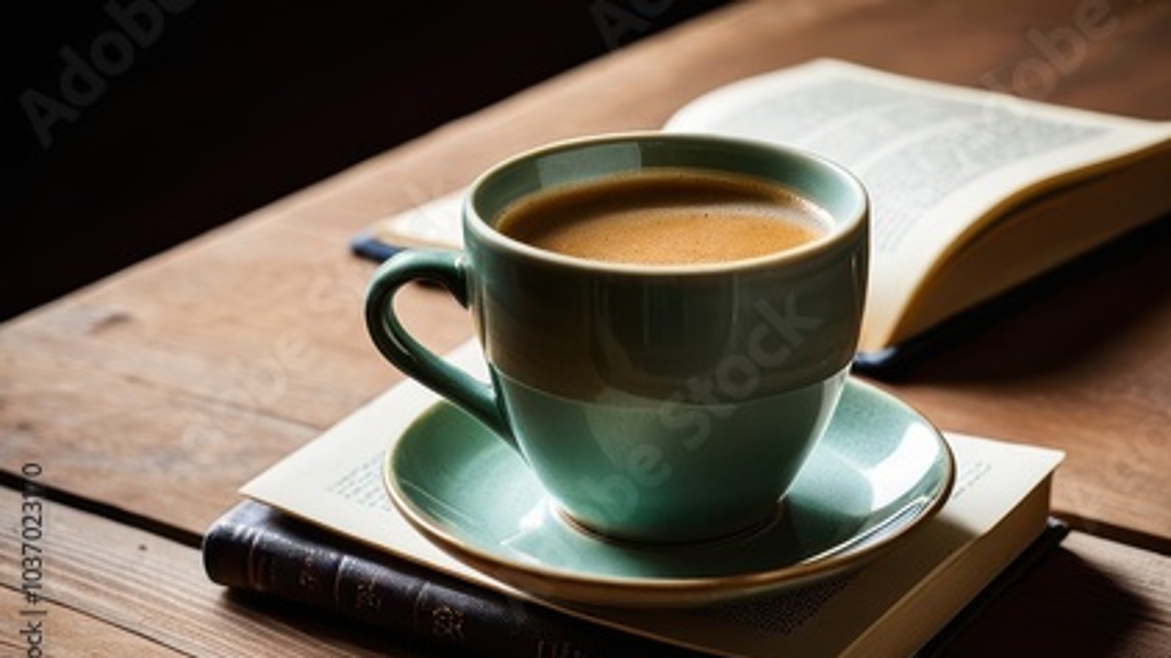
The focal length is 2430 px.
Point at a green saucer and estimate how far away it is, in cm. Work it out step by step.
Pixel: (575, 564)
Edge pixels: (414, 520), (942, 503)
Span in the image = sqrt((942 - 414)**2 + (520 - 503)**2) = 528 px
Actual span ~ 13.3 cm
Depth = focal length * actual span / span in the image = 2430 * 13.3 / 528 = 61.2 cm
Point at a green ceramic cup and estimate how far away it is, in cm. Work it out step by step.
Pixel: (650, 342)
Edge pixels: (367, 320), (850, 353)
Span in the image = sqrt((850 - 367)**2 + (353 - 320)**2) = 484 px
Actual span ~ 11.7 cm
Depth = focal length * actual span / span in the image = 2430 * 11.7 / 484 = 58.7 cm
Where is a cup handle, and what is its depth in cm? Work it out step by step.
Pixel: (414, 348)
Edge pixels: (392, 256), (509, 442)
Span in the image = sqrt((509 - 392)**2 + (442 - 256)**2) = 220 px
Actual span ~ 5.5 cm
Depth = focal length * actual span / span in the image = 2430 * 5.5 / 220 = 60.8 cm
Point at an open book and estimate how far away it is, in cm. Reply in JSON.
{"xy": [930, 187], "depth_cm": 82.3}
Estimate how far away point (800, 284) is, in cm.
57.4
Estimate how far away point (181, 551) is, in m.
0.654
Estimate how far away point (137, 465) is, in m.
0.696
